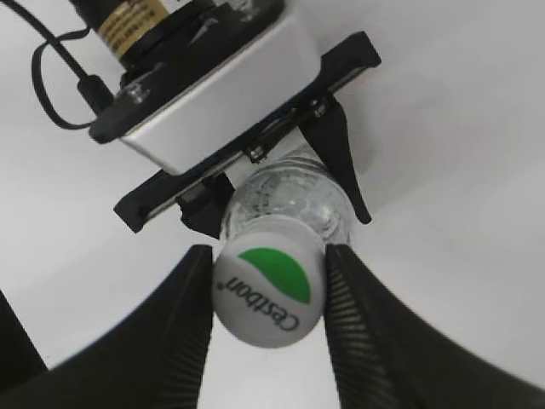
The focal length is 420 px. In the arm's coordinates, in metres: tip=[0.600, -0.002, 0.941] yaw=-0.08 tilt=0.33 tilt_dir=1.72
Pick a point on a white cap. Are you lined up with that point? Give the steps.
White cap: pixel (268, 294)
Where the gripper would land: (270, 276)
Offset right in the image ≈ 0.000 m
Offset up in the image ≈ -0.001 m
Image right, in the arm's axes = (cos(yaw), sin(yaw)) = (cos(-0.08), sin(-0.08)) = (0.997, -0.080)
Image up, in the arm's axes = (-sin(yaw), cos(yaw)) = (0.080, 0.997)
Move = offset right * image right + offset up * image up = 0.000 * (0.997, -0.080) + (-0.001) * (0.080, 0.997) = (0.000, -0.001) m
New position = tip + move = (0.600, -0.002) + (0.000, -0.001) = (0.600, -0.003) m
Distance to move = sqrt(0.000^2 + (-0.001)^2) = 0.001 m
Lined up (within 0.02 m)? 0.001 < 0.02, so yes
